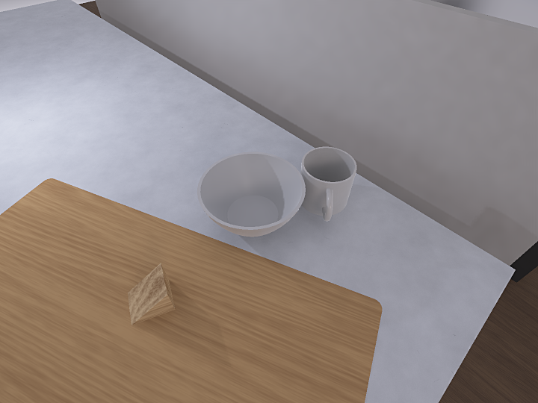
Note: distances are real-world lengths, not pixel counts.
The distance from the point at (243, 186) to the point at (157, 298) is 9.0 in.
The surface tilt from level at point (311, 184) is 90°.
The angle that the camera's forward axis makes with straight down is 42°.
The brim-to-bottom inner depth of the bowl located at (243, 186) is 2.5 in.
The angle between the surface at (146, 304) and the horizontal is 38°.
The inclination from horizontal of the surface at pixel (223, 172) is 66°.
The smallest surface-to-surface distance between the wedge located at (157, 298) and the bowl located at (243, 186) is 3.4 in.
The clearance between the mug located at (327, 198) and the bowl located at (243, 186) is 0.2 in.
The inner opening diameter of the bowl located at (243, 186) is 5.9 in.
